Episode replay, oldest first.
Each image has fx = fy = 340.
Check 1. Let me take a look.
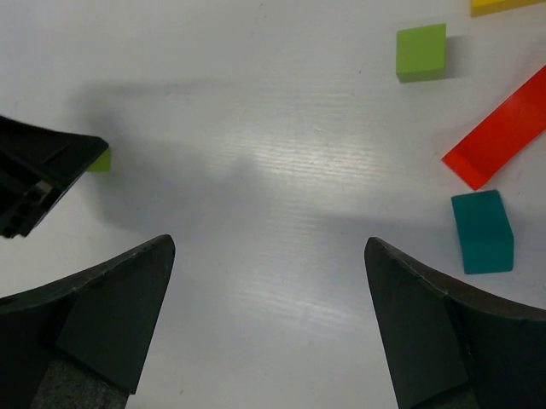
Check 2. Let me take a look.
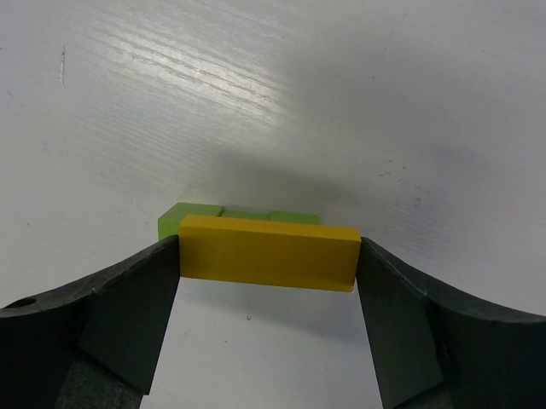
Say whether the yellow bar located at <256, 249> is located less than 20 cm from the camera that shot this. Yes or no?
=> Yes
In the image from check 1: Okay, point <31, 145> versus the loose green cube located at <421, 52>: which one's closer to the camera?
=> The loose green cube located at <421, 52>
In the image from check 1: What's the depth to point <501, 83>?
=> Approximately 18.9 cm
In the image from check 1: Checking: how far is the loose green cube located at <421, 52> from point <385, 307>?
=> Approximately 14.4 cm
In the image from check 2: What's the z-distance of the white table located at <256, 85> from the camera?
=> Approximately 15.6 cm
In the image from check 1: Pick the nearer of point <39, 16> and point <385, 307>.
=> Point <385, 307>
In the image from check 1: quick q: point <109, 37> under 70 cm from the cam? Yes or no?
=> Yes
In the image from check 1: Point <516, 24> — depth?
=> Approximately 18.4 cm
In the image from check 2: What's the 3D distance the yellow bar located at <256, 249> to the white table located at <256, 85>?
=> Approximately 7.6 cm
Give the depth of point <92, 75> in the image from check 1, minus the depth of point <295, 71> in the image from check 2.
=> 17.4 cm
